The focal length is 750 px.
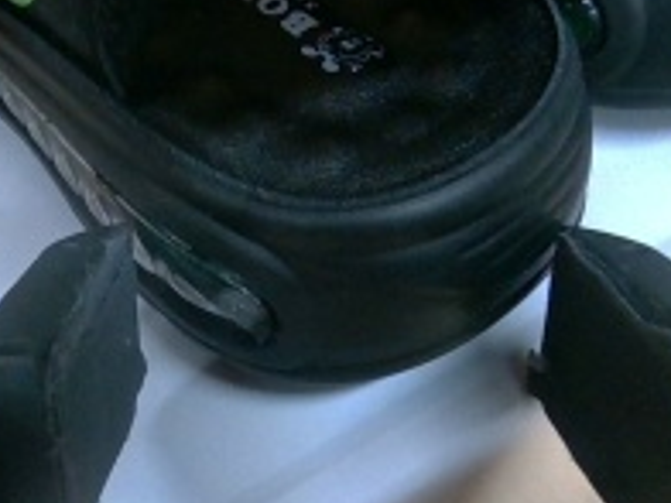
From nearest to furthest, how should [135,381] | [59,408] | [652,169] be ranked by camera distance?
[59,408]
[135,381]
[652,169]

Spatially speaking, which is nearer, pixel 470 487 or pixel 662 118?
pixel 470 487

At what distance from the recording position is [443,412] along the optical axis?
11.6cm

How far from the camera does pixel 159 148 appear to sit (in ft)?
0.306

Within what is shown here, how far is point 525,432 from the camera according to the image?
0.115 meters

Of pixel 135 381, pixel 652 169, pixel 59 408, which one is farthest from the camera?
pixel 652 169

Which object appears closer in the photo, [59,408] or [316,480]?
[59,408]

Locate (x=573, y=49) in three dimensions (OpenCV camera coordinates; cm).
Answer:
(3.2, -2.7, 10.4)

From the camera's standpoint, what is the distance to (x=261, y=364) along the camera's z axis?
0.102 metres

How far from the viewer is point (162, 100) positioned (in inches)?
3.85

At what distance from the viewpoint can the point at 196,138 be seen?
0.094 meters

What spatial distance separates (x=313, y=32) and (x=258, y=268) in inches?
1.38

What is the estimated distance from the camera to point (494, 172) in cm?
9.2

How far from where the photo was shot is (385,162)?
92mm

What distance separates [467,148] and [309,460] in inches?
2.03

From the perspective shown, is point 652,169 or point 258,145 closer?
point 258,145

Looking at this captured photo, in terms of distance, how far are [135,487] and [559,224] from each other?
71mm

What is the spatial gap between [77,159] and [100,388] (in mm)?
41

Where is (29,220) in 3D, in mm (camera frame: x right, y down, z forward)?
(-54, -5, 128)

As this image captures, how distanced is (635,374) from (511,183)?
28 mm

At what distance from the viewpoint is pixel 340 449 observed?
11.2 centimetres

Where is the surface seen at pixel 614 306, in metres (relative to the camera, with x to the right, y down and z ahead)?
(0.030, 0.006, 0.083)

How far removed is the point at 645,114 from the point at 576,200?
0.054 metres
